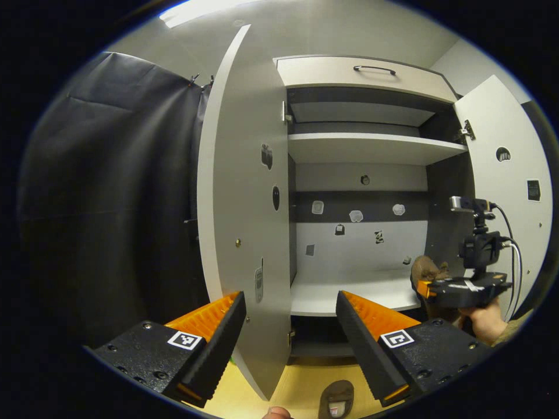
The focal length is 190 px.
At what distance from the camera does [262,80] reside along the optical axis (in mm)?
202

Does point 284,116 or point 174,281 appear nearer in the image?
point 284,116

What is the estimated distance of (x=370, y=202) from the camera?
59.0 cm

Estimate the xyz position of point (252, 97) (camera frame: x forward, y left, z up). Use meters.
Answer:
(0.176, 0.033, 0.145)

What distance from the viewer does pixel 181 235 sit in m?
0.67

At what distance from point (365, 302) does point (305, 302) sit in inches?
14.31

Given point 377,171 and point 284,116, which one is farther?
point 377,171

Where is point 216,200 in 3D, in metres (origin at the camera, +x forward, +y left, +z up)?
(0.122, 0.043, 0.007)

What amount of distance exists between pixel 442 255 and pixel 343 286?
35.1 cm

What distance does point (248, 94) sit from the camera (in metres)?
0.17

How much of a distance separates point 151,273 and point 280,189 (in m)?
0.56

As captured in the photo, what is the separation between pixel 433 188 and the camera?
485mm

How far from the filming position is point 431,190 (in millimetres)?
502

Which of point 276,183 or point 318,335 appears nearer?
point 276,183

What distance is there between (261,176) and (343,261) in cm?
53.9

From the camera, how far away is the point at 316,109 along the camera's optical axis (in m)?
0.50

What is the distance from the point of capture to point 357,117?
0.53 meters
